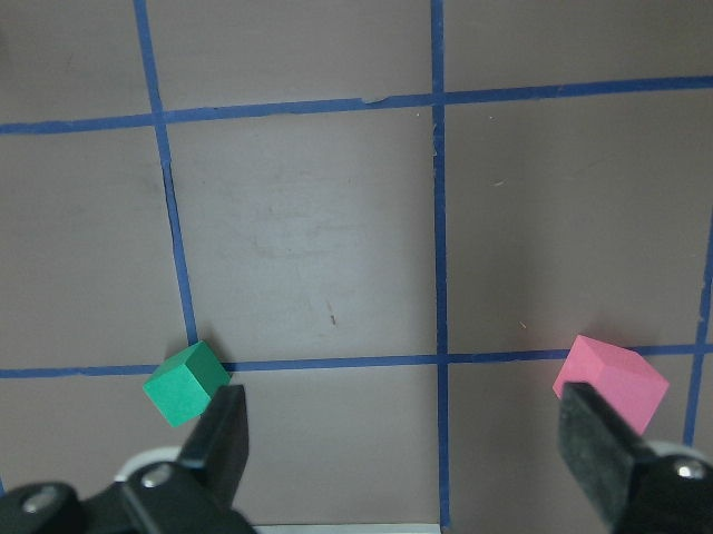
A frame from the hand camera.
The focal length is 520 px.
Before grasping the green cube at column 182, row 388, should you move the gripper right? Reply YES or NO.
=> NO
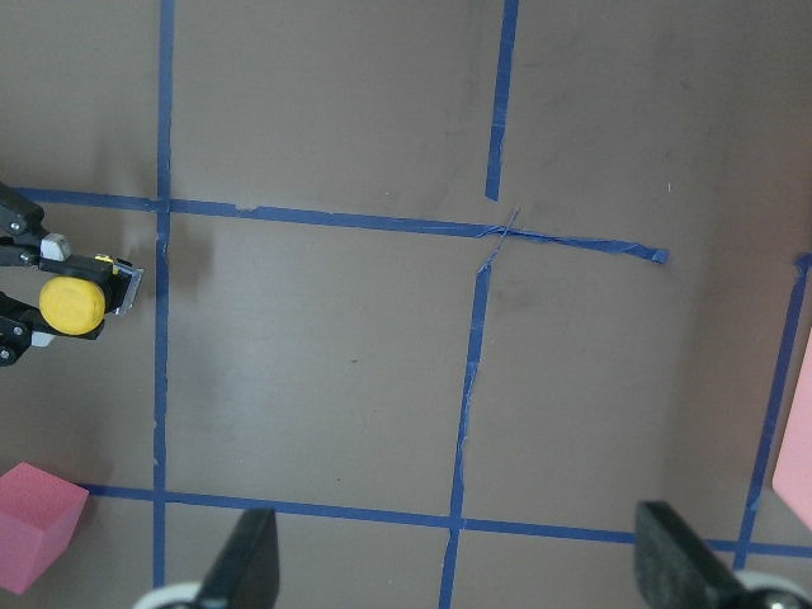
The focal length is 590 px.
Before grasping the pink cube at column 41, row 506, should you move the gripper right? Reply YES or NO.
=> NO
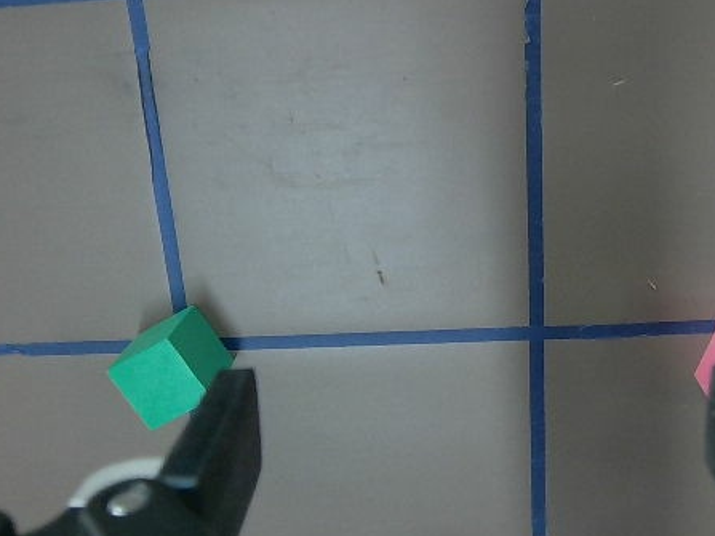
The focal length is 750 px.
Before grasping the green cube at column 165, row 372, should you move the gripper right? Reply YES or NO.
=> NO
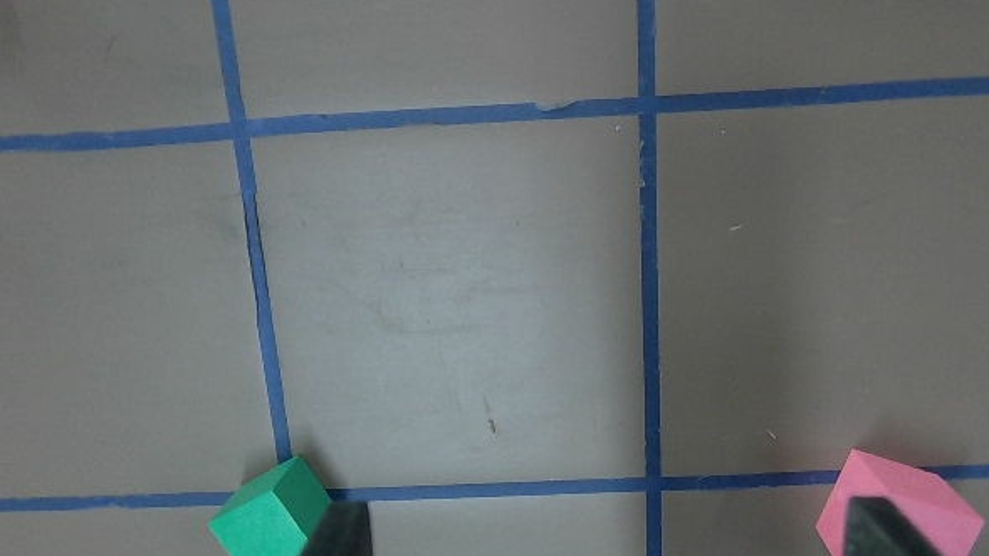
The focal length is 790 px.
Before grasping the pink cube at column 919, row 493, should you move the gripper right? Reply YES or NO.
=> YES
